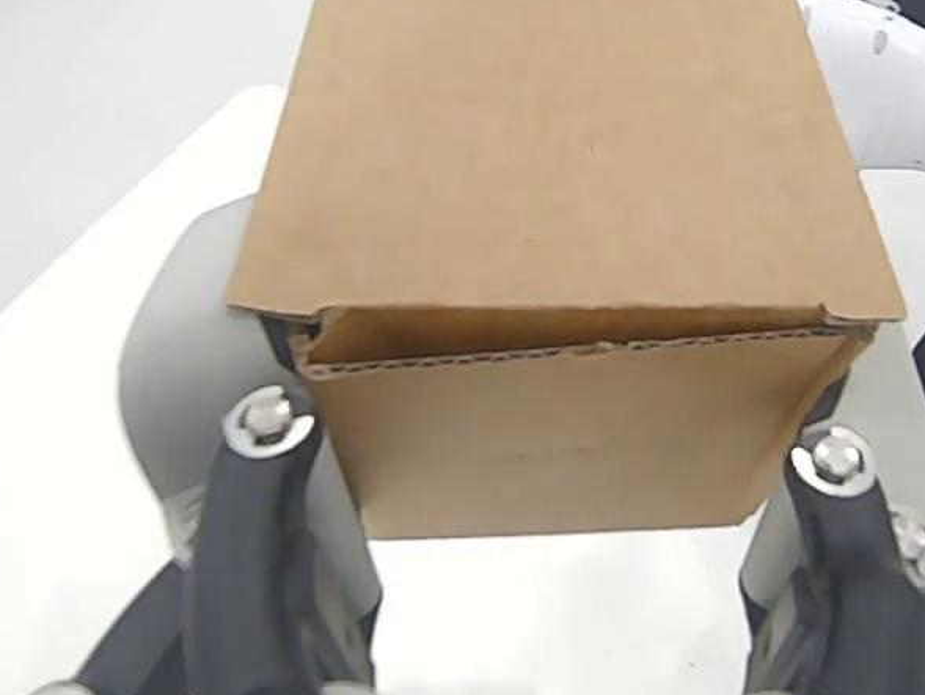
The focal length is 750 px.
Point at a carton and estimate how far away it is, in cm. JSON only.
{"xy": [563, 250], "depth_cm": 9.1}
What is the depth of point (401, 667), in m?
0.432
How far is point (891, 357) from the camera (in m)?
0.102
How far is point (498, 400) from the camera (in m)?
0.097
